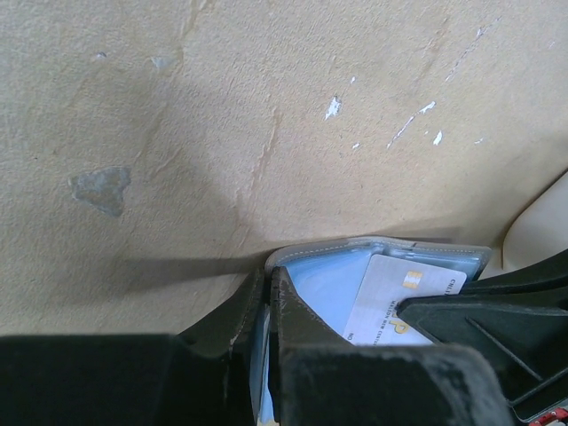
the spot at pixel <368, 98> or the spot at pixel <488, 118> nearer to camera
the spot at pixel <368, 98>

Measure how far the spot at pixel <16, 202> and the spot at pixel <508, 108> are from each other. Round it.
approximately 0.23 m

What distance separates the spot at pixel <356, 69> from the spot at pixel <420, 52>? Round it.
approximately 0.03 m

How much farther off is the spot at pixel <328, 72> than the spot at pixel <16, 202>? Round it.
approximately 0.03 m

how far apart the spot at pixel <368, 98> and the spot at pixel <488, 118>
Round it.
approximately 0.09 m

